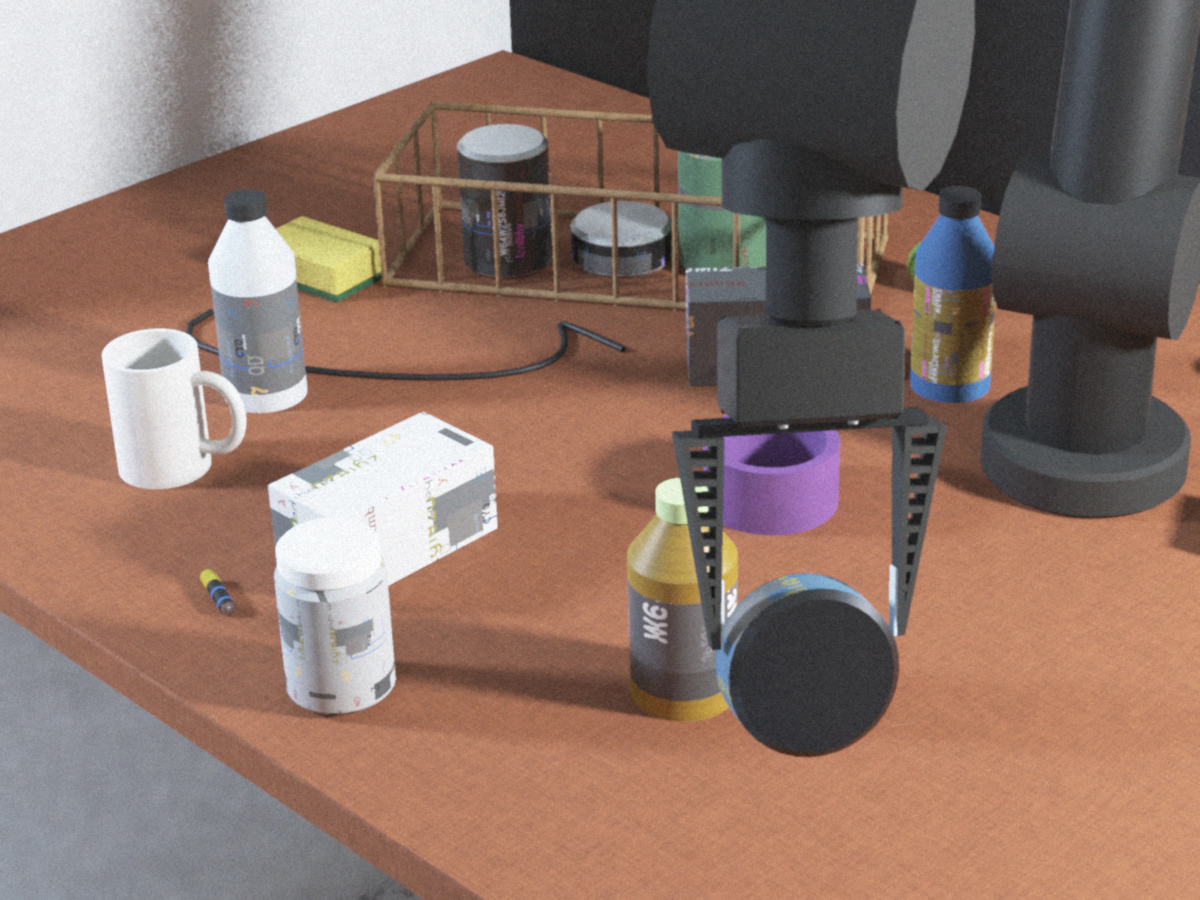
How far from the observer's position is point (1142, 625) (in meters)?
1.500

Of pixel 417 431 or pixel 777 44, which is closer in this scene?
pixel 777 44

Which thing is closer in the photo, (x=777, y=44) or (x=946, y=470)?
(x=777, y=44)

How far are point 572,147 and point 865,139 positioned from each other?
3.881 ft

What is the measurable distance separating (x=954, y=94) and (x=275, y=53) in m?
1.235

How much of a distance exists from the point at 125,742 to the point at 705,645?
3.709 ft

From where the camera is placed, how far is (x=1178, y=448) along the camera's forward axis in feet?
5.322

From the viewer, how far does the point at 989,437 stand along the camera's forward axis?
164.7cm

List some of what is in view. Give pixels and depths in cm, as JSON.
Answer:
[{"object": "bottle", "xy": [953, 303], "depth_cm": 171.8}, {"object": "sponge", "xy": [331, 259], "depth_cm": 192.5}]

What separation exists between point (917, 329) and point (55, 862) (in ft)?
3.636

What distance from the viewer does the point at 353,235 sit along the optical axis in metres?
1.965

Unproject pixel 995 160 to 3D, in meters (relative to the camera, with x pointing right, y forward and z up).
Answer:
(0.338, 2.039, 0.248)

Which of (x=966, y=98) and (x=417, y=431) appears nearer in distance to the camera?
(x=417, y=431)

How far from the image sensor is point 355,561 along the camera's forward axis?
139.2 centimetres

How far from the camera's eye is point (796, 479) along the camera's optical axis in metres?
1.585

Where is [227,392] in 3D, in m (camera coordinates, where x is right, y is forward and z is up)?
(-0.258, 1.650, 0.040)

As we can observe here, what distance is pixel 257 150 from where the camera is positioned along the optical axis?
7.265 ft

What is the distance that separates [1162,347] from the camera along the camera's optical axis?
1.826 m
